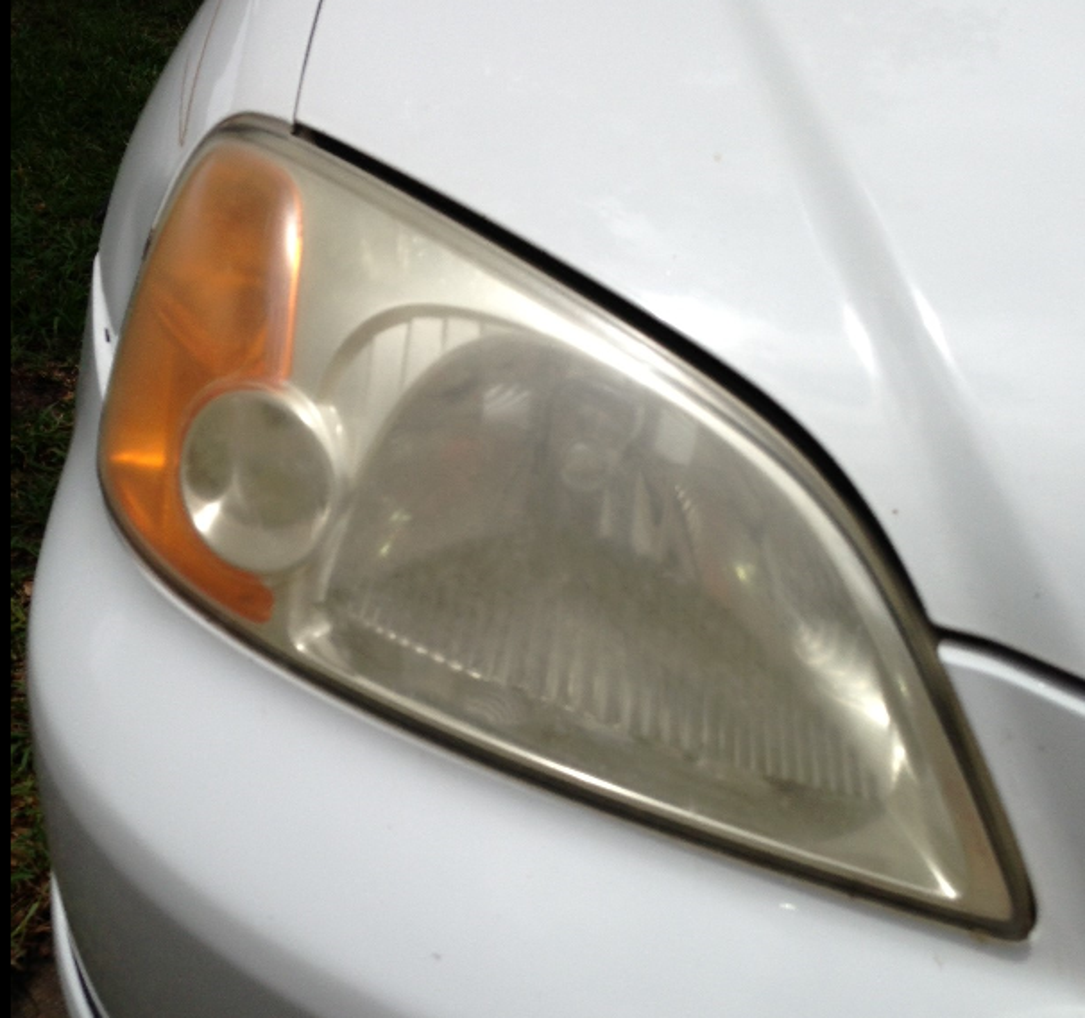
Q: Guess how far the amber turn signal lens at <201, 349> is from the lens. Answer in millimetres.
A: about 643mm
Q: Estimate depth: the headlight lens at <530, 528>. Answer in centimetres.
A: about 61.3cm
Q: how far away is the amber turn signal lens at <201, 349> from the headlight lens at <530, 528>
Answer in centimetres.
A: about 15.5cm
